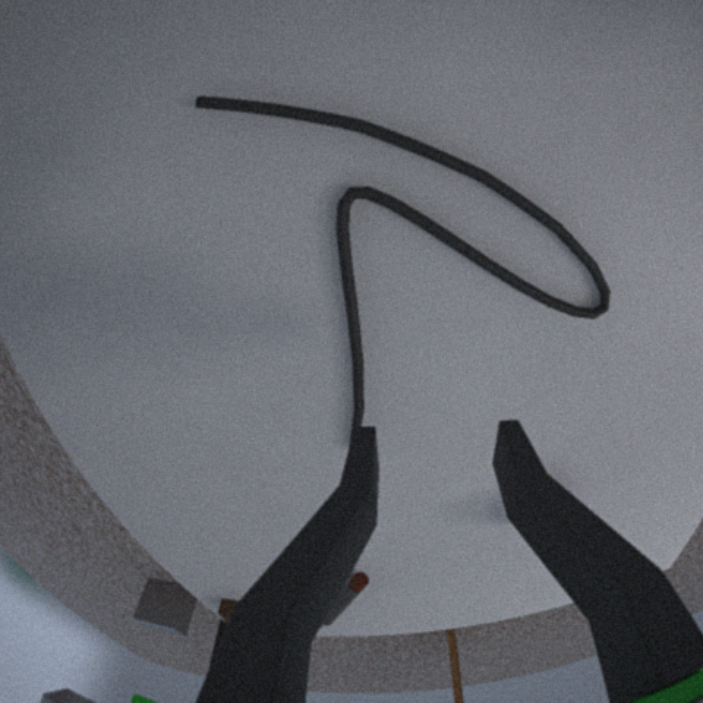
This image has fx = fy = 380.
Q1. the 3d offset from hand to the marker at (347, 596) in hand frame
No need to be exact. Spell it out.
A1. Six centimetres to the left, twenty-five centimetres down, six centimetres forward.

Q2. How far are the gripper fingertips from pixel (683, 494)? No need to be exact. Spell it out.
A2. Thirty-one centimetres.

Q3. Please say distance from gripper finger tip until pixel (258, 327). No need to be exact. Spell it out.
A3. Eleven centimetres.

